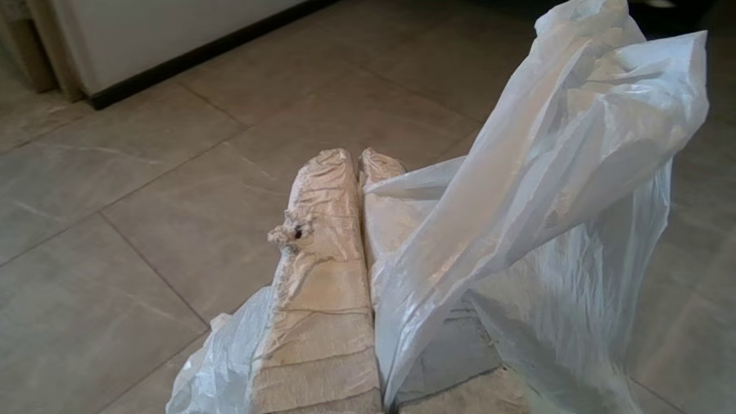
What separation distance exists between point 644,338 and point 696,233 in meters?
0.311

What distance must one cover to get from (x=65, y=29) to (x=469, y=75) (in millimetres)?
1063

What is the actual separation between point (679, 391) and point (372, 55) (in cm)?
113.2

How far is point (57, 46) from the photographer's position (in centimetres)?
124.1

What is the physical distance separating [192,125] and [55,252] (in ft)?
1.561

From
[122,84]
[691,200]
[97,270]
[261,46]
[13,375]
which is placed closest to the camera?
[13,375]

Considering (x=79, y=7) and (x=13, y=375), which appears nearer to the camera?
(x=13, y=375)

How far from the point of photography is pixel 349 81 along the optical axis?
1.478 metres

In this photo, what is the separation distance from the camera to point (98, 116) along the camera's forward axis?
1324 millimetres

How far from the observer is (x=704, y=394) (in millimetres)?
858

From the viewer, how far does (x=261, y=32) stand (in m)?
1.684

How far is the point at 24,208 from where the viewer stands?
3.493 feet

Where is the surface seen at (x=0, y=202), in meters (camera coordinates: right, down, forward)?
(-0.806, -0.011, 1.074)

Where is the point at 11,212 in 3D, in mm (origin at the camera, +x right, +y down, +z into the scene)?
(-767, 13, 1054)

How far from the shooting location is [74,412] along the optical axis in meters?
0.761

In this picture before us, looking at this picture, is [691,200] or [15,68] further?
[15,68]

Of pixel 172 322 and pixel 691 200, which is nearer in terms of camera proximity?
pixel 172 322

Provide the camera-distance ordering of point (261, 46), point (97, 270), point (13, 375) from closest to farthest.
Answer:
point (13, 375) → point (97, 270) → point (261, 46)

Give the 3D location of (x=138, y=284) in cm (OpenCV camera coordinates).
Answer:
(-42.6, 14.2, 94.2)

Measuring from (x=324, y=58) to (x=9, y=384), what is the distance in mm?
1153

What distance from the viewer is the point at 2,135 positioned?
124.8cm

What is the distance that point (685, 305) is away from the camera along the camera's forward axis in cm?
97.9

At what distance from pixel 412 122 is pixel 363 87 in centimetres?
20.3
